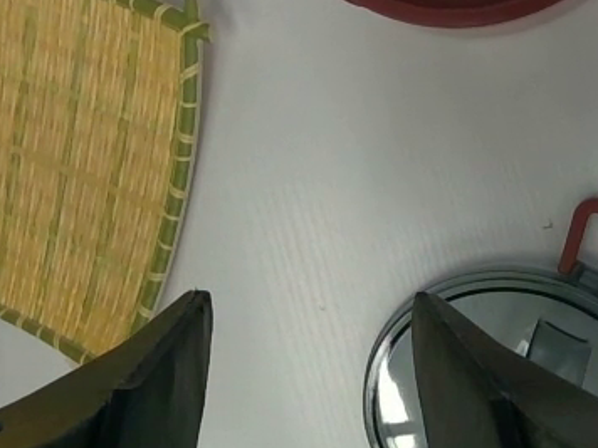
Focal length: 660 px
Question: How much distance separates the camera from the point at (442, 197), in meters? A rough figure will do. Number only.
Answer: 0.31

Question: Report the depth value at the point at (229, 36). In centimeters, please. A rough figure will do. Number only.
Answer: 33

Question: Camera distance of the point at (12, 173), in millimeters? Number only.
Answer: 385

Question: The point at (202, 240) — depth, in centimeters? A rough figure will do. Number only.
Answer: 35

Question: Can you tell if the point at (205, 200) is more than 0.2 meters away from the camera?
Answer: yes

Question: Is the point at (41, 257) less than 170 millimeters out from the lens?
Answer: no

